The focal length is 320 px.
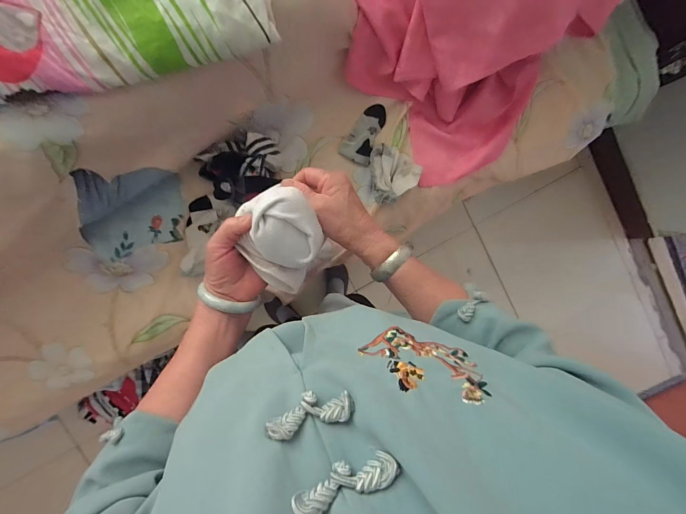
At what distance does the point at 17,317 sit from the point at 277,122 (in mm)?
652

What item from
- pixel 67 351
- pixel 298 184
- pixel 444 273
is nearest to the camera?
pixel 298 184

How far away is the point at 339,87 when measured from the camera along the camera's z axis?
681 millimetres

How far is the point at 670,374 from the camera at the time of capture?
4.764ft

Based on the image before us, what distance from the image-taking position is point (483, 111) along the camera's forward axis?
0.732 metres

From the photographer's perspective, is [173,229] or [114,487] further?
[173,229]

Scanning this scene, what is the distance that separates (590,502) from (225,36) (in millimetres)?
581

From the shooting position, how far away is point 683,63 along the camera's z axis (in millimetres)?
804

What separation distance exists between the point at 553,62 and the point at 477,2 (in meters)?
0.361

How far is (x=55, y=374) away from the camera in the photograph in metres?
0.656

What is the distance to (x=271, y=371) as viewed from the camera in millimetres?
234

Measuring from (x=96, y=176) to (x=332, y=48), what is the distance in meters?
0.480

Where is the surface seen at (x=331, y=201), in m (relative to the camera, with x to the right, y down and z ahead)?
(-0.013, -0.061, 0.349)

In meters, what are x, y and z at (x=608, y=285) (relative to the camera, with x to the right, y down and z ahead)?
(1.259, 0.136, 1.497)

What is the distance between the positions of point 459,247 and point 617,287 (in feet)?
2.671

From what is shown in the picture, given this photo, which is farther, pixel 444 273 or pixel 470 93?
pixel 444 273

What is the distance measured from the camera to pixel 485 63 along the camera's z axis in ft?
1.991

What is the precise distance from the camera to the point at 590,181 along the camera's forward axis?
4.561 ft

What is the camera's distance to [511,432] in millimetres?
175

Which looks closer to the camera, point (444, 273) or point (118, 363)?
point (118, 363)

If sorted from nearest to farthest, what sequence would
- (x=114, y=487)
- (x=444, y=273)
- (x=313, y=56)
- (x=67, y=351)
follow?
(x=114, y=487), (x=313, y=56), (x=67, y=351), (x=444, y=273)

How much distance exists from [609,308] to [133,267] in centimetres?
193.3

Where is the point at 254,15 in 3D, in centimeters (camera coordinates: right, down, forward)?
(-12.2, -33.7, 44.0)
